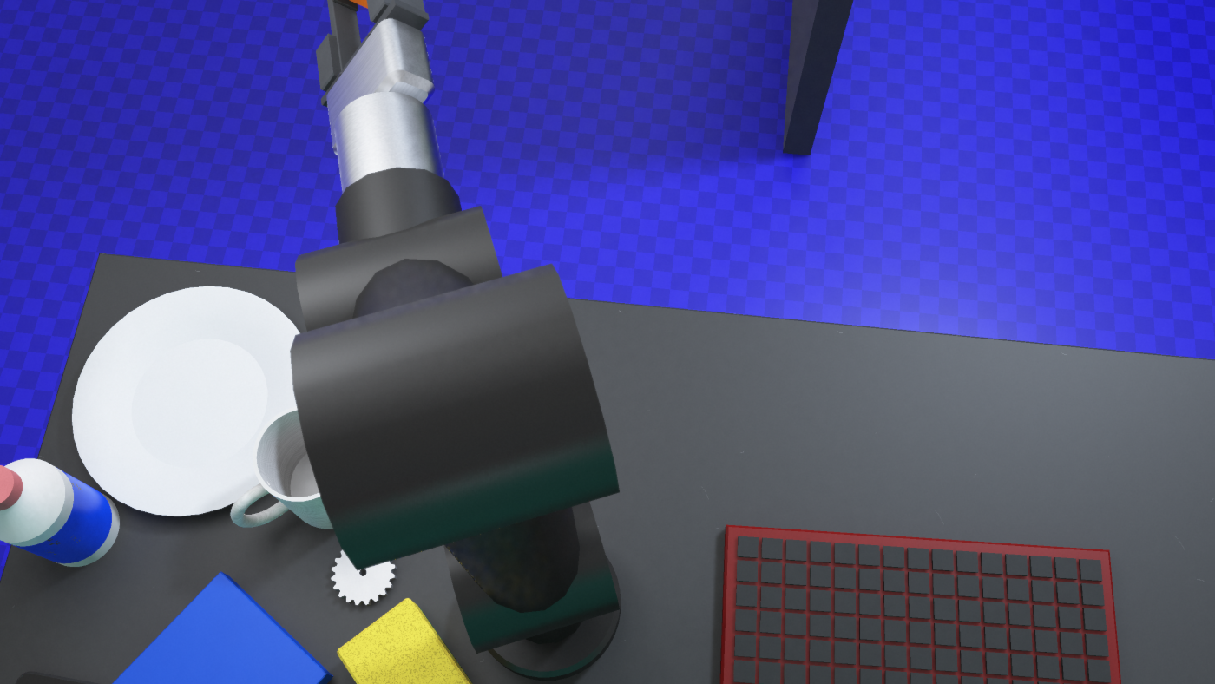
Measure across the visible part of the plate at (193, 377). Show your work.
Real size ≈ 20.0 cm
Endpoints: (132, 507), (235, 289)
Size in pixels = √((235 − 132)² + (507 − 289)²) = 241 px
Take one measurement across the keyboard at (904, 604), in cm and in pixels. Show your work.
Real size ≈ 30.1 cm
Endpoints: (722, 604), (1113, 604)
Size in pixels = 1113 − 722 = 391 px
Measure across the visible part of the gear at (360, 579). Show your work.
Real size ≈ 4.7 cm
Endpoints: (334, 575), (393, 586)
Size in pixels = √((393 − 334)² + (586 − 575)²) = 60 px
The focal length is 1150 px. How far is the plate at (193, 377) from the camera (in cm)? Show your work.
Depth = focal length × real size / size in pixels = 1150 × 20.0 / 241 = 95.4 cm
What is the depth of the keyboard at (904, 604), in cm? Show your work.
Depth = focal length × real size / size in pixels = 1150 × 30.1 / 391 = 88.5 cm
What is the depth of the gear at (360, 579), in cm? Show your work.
Depth = focal length × real size / size in pixels = 1150 × 4.7 / 60 = 90.1 cm
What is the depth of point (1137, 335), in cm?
176.3
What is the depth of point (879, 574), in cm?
89.3
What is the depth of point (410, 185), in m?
0.588
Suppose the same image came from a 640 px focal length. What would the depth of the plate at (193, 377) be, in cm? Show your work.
Depth = focal length × real size / size in pixels = 640 × 20.0 / 241 = 53.1 cm
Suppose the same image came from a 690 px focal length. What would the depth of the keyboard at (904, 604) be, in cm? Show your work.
Depth = focal length × real size / size in pixels = 690 × 30.1 / 391 = 53.1 cm
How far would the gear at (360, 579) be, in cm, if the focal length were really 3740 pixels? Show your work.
Depth = focal length × real size / size in pixels = 3740 × 4.7 / 60 = 293.0 cm
